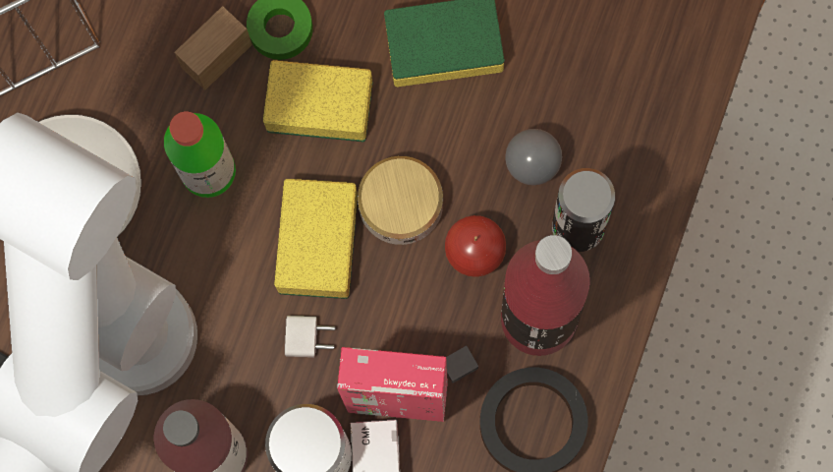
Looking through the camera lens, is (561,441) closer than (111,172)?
No

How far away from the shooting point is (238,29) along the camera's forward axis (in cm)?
185.0

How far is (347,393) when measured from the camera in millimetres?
1676

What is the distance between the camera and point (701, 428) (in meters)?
2.482

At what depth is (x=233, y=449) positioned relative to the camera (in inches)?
66.63

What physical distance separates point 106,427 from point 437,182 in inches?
18.71

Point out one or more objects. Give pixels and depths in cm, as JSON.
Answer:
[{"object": "box", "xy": [393, 383], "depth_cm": 164.7}, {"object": "charger", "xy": [304, 336], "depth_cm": 181.2}]

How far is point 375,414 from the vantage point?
70.94 inches

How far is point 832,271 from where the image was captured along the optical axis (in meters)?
2.526

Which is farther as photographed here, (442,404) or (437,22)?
(437,22)

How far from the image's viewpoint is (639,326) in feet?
5.978

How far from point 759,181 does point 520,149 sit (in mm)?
836

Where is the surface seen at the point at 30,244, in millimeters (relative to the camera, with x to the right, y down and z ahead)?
(-281, 6, 1337)

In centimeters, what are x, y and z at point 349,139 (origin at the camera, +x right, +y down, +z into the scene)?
(-6.9, -9.9, 186.7)

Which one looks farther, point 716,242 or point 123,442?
point 716,242

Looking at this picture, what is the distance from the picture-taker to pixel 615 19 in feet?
6.217

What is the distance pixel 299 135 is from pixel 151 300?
1.084 feet

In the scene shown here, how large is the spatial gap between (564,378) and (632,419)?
723 mm
